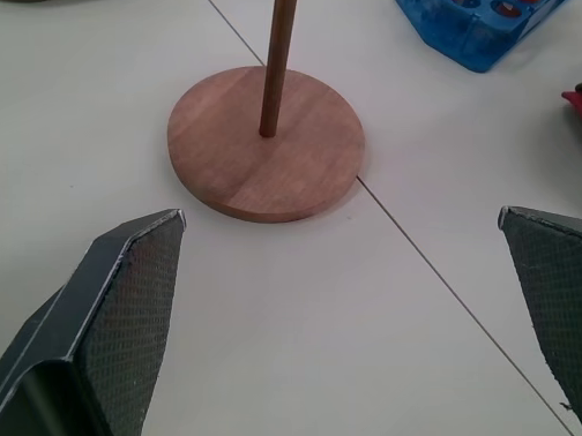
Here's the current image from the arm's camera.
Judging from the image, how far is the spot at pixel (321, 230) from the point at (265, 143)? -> 7.8 centimeters
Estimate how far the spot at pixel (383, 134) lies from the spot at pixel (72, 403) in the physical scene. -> 35.0 centimeters
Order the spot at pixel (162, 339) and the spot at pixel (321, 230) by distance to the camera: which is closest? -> the spot at pixel (162, 339)
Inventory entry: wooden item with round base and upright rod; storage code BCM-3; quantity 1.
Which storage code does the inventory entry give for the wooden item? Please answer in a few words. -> Storage code BCM-3
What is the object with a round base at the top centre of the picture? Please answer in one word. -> Stand
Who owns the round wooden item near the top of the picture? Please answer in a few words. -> The photo cannot show that.
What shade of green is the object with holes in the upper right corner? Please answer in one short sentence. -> The object in the upper right corner is blue, not green.
